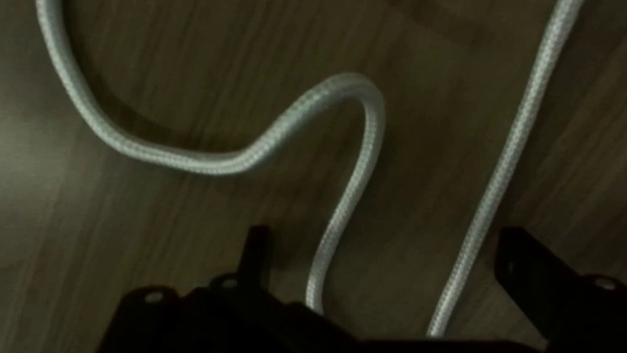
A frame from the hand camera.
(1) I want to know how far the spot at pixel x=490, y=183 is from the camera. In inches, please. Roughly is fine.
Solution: approximately 6 in
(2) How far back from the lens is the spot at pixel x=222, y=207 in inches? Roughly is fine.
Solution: approximately 6 in
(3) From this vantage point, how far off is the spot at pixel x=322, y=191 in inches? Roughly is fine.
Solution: approximately 6 in
